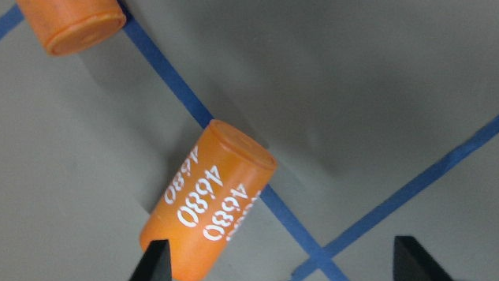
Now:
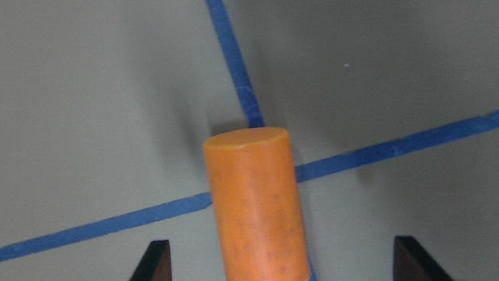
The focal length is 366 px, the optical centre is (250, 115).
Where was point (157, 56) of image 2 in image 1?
out of view
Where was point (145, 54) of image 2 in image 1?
out of view
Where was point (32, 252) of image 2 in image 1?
out of view
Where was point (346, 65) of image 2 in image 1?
out of view
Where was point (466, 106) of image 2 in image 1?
out of view
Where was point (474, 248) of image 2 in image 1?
out of view
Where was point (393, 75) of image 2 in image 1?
out of view
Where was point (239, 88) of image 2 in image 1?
out of view
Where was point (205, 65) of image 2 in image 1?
out of view
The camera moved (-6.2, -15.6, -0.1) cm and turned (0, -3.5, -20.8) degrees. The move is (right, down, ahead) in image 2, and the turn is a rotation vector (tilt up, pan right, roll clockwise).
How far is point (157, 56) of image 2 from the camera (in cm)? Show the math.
In image 1: out of view, so can't triangulate
Estimated depth ≈ 21.7 cm
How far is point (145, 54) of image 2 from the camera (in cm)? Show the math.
In image 1: out of view, so can't triangulate
Estimated depth ≈ 21.7 cm
